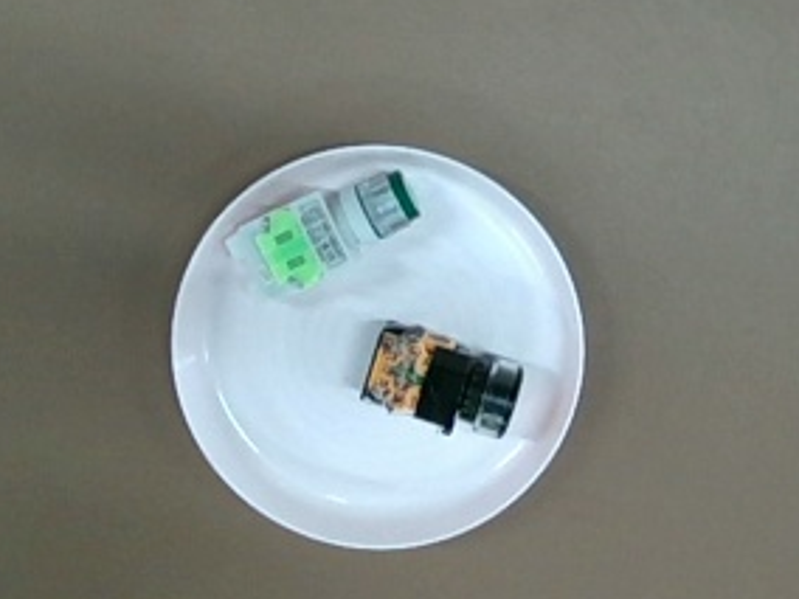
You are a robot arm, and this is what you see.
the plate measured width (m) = 0.184
